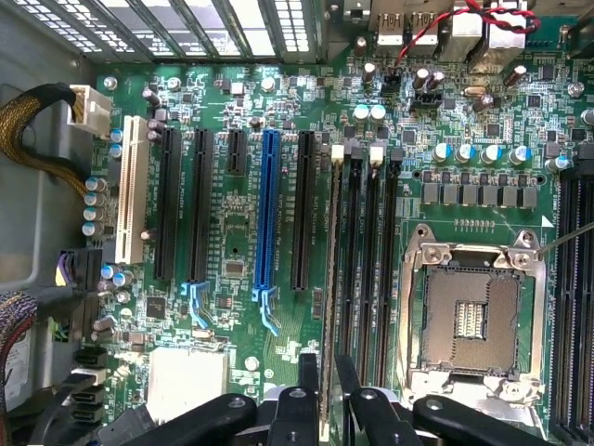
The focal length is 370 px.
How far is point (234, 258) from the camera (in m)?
0.218
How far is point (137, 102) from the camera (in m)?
0.226
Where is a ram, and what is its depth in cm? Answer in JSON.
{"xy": [329, 269], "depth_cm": 20.8}
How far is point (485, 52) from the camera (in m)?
0.181
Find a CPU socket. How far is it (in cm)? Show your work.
Pixel: (473, 316)
Edge pixels: (399, 320), (542, 328)
Span in pixels = sqrt((542 - 399)**2 + (328 - 320)**2) = 143 px
Physical span ~ 7.7 cm
Distance = focal length * physical span / span in pixels = 370 * 7.7 / 143 = 19.9 cm
